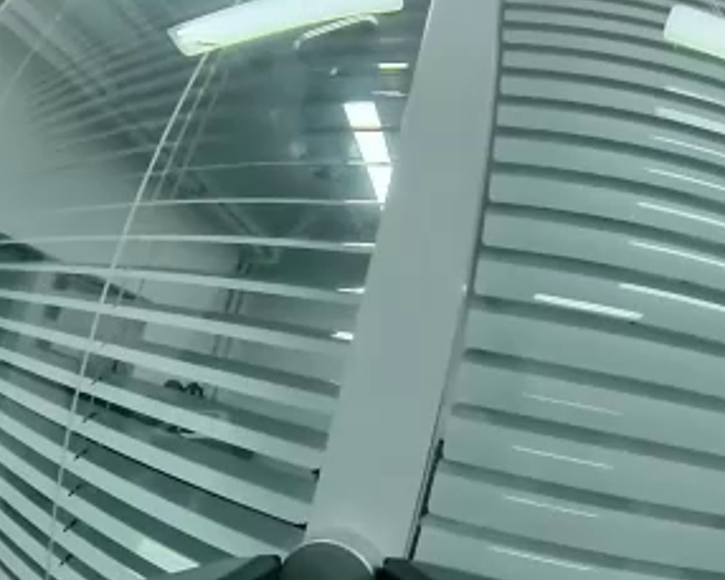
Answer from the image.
Prompt: What's the 3D distance the surface at column 1, row 436 to the surface at column 183, row 287? Report lengths in metres. Return JSON.
Response: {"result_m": 0.193}

Prompt: I'm trying to tell which is farther from the camera, the surface at column 551, row 345 or the surface at column 1, row 436. Return JSON.
Response: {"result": "surface at column 1, row 436"}

Prompt: Guess how far the surface at column 498, row 485 is from the lens. Report lengths in metres. Return JSON.
Response: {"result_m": 0.118}

Prompt: From the camera, how far is the surface at column 652, row 462? Report lengths in metres. Return JSON.
Response: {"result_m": 0.107}

